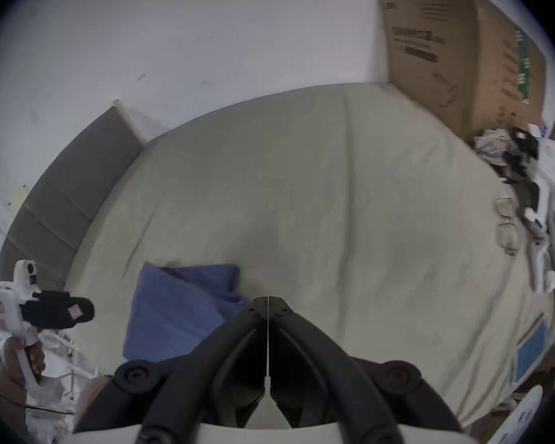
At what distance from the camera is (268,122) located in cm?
57.7

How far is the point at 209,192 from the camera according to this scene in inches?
16.58

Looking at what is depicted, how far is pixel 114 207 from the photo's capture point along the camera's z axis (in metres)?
0.573

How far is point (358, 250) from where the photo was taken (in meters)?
0.255

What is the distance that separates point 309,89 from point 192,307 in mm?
941

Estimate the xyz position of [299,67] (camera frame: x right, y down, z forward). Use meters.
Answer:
(0.116, -0.733, 0.691)

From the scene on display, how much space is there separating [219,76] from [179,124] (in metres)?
0.392

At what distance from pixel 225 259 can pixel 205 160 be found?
0.363 meters

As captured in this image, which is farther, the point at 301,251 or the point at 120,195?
the point at 120,195

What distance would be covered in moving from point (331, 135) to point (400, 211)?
0.896ft

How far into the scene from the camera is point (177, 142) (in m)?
0.728

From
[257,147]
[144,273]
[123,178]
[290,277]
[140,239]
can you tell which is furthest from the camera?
[123,178]

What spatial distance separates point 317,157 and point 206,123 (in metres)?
0.653

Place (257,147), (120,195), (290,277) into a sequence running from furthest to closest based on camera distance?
(120,195)
(257,147)
(290,277)

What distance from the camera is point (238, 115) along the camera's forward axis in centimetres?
70.1

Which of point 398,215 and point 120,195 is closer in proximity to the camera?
point 398,215

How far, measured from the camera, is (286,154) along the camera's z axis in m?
0.436

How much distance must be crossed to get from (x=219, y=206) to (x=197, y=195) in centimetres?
8.9

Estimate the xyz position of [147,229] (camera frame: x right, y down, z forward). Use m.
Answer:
(-0.334, 0.019, 0.409)

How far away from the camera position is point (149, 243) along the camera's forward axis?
0.376 meters

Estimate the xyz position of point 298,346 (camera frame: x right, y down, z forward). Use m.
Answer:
(0.008, 0.046, 0.060)

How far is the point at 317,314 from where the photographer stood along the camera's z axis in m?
0.219

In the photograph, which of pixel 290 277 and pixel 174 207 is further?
pixel 174 207
